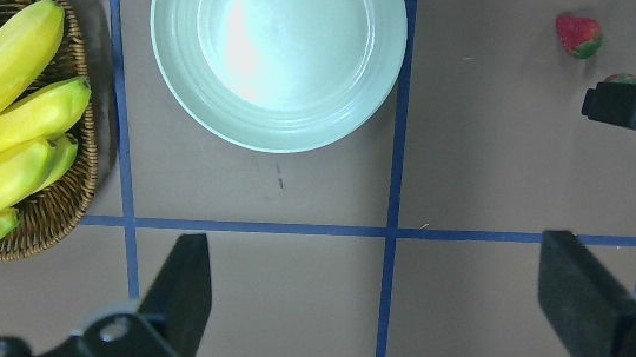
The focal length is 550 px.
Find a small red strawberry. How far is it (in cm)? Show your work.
Pixel: (580, 34)
Endpoints: (579, 18), (579, 58)
Span in pixels = 58 - 18 = 40 px
Physical span ≈ 3.1 cm
Distance = focal length · physical span / span in pixels = 550 · 3.1 / 40 = 42.6 cm
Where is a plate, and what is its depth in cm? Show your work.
Pixel: (279, 11)
Endpoints: (151, 24), (405, 24)
Span in pixels = 405 - 151 = 254 px
Physical span ≈ 19.6 cm
Distance = focal length · physical span / span in pixels = 550 · 19.6 / 254 = 42.4 cm
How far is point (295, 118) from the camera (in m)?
0.458
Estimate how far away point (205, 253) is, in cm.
13.8
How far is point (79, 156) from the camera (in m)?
0.450
